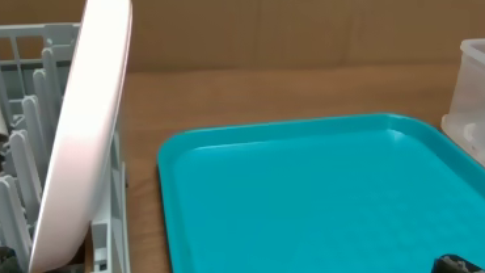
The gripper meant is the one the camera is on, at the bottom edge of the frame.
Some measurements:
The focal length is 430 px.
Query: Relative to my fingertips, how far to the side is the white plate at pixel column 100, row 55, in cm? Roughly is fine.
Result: left 5 centimeters
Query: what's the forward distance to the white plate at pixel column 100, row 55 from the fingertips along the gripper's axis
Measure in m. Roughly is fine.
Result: about 0.10 meters
